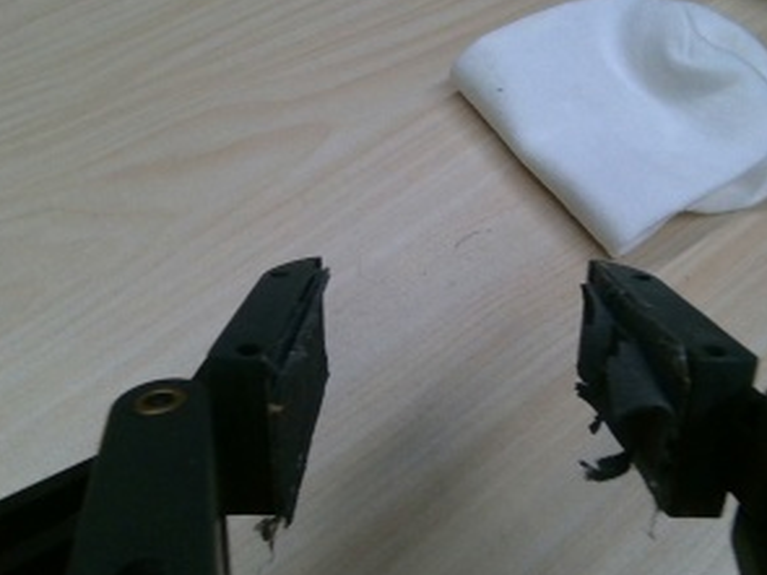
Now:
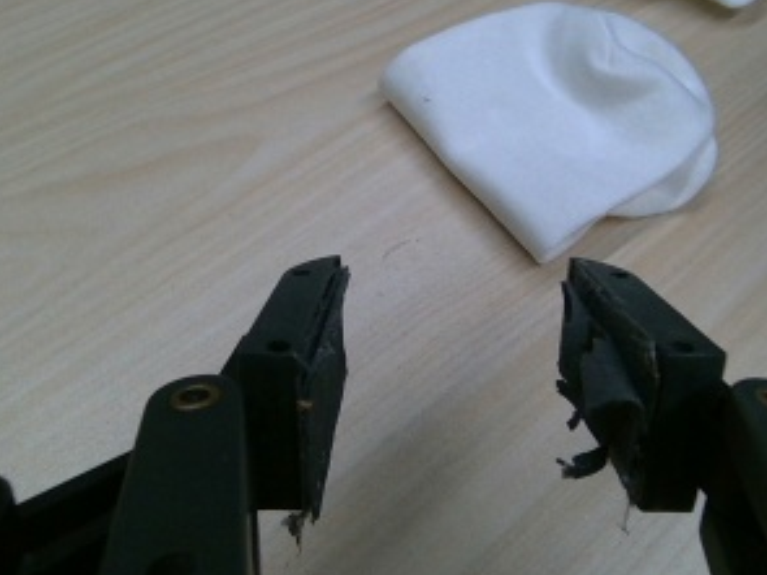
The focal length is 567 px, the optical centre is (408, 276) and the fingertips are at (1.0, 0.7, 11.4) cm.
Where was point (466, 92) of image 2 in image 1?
[540, 82]
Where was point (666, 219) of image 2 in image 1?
[744, 216]
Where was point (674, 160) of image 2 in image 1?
[754, 155]
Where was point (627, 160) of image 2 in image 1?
[705, 154]
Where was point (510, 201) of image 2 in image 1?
[584, 194]
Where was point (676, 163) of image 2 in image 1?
[756, 158]
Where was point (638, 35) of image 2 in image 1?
[717, 25]
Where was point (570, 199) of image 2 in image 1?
[646, 193]
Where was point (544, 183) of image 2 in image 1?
[620, 176]
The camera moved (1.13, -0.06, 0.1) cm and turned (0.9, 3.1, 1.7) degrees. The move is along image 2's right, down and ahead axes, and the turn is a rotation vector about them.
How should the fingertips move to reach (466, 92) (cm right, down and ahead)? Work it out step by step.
Match in image 1: (540, 82)
Lens distortion: small
Corrected for the turn = (540, 82) rotated by (-0.9, -3.1, -1.7) degrees = (502, 91)
Disparity in x = 502 − 466 = 36 px
Pixels from centre = 502 − 408 = 94 px
Depth = (focal length × move right − pixels from centre × move ahead) ÷ disparity = (567 × 1.13 − 94 × 0.1) ÷ 36 = (640.71 − 9.4) ÷ 36 = 631.31 ÷ 36 = 17.5 cm
Right of the camera = (x − centre x) × depth ÷ focal length = (466 − 408) × 17.5 ÷ 567 = 1.8 cm
Down from the camera = (y − centre y) × depth ÷ focal length = (92 − 276) × 17.5 ÷ 567 = -5.7 cm
From the fingertips = (right, down, depth) − fingertips = (1.8, -5.7, 17.5) − (1.0, 0.7, 11.4) = (0.8, -6.4, 6.1) cm
Between the fingers? no
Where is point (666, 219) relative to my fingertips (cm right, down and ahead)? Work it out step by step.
Match in image 1: (744, 216)
Lens distortion: small
Corrected for the turn = (744, 216) rotated by (-0.9, -3.1, -1.7) degrees = (702, 217)
Disparity in x = 702 − 666 = 36 px
Pixels from centre = 702 − 408 = 294 px
Depth = (focal length × move right − pixels from centre × move ahead) ÷ disparity = (567 × 1.13 − 294 × 0.1) ÷ 36 = (640.71 − 29.4) ÷ 36 = 611.31 ÷ 36 = 17.0 cm
Right of the camera = (x − centre x) × depth ÷ focal length = (666 − 408) × 17.0 ÷ 567 = 7.7 cm
Down from the camera = (y − centre y) × depth ÷ focal length = (219 − 276) × 17.0 ÷ 567 = -1.7 cm
From the fingertips = (right, down, depth) − fingertips = (7.7, -1.7, 17.0) − (1.0, 0.7, 11.4) = (6.7, -2.4, 5.6) cm
Between the fingers? no
